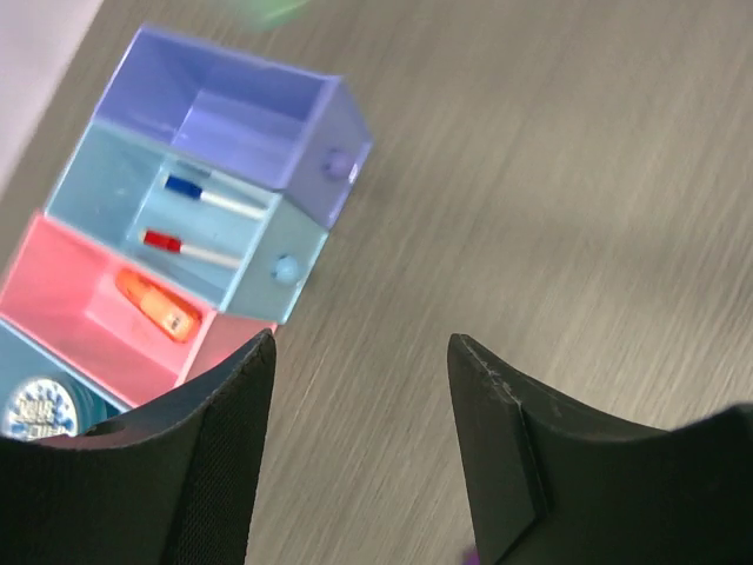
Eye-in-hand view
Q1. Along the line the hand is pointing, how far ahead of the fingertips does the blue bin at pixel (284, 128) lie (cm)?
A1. The fingertips would draw level with the blue bin at pixel (284, 128) after a forward move of 23.8 cm.

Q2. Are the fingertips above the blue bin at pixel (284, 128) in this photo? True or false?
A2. False.

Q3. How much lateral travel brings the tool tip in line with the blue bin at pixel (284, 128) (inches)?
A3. To line the gripper up with the blue bin at pixel (284, 128), it needs to move 2.6 in to the left.

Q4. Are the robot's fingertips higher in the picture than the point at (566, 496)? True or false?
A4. True.

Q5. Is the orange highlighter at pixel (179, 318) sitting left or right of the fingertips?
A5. Aligning the TCP with the orange highlighter at pixel (179, 318) requires a shift to the left.

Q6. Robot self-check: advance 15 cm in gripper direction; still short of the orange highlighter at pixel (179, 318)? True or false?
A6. False.

